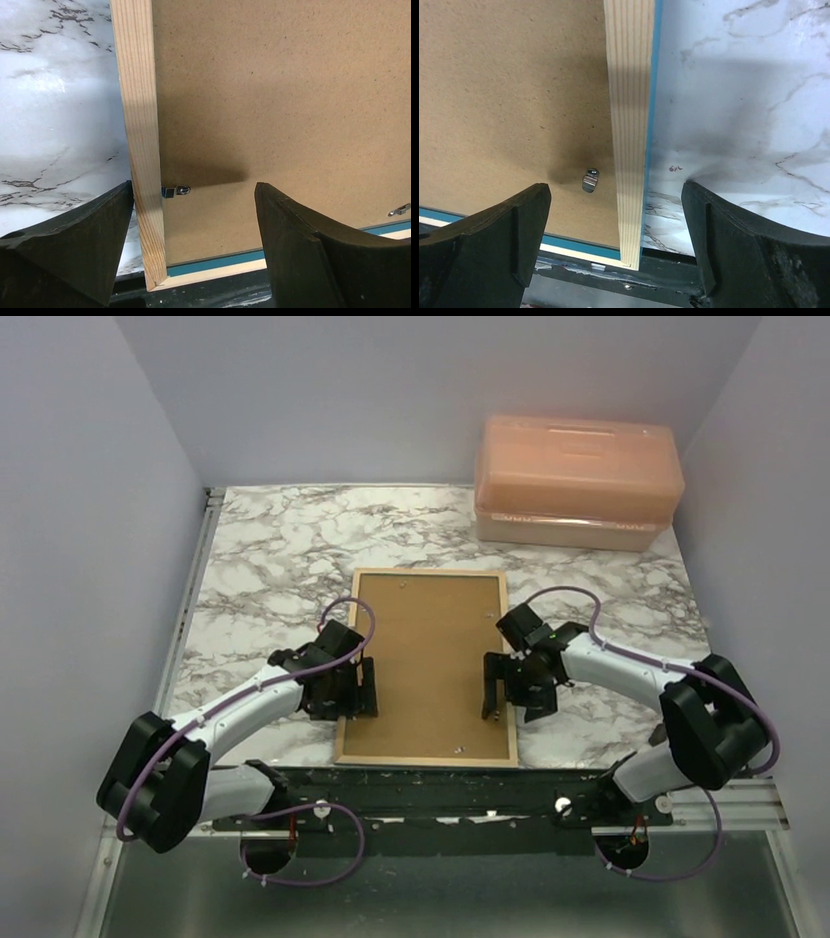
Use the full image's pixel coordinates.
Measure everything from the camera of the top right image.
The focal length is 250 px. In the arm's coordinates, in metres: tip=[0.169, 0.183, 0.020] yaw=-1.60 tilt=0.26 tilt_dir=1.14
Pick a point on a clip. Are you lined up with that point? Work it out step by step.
Clip: pixel (590, 180)
Spot straight below the gripper: (618, 182)
Error right in the picture ≈ -0.016 m
Error up in the picture ≈ 0.001 m
Picture right, in the arm's axes = (cos(yaw), sin(yaw)) = (cos(-1.60), sin(-1.60)) = (-0.029, -1.000)
Picture up, in the arm's axes = (-sin(yaw), cos(yaw)) = (1.000, -0.029)
Move = error right · picture right + error up · picture up = -0.016 · (-0.029, -1.000) + 0.001 · (1.000, -0.029) = (0.001, 0.016) m
Goal = tip + move = (0.169, 0.183) + (0.001, 0.016) = (0.170, 0.199) m
Distance to move = √(0.001² + 0.016²) = 0.016 m
Lined up (within 0.02 m)? 0.016 < 0.02, so yes
